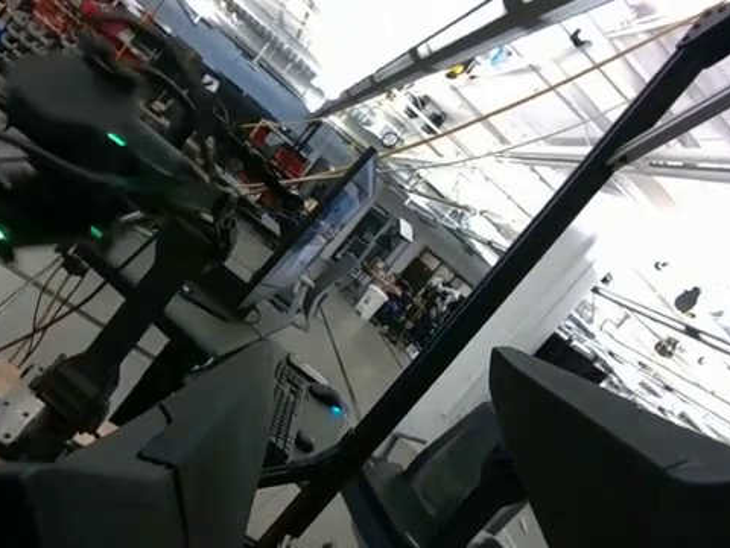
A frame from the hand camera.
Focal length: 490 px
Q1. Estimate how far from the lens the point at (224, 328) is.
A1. 116.5 centimeters.

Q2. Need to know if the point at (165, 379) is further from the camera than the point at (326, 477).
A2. Yes.

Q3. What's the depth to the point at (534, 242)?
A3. 69.7 centimeters.

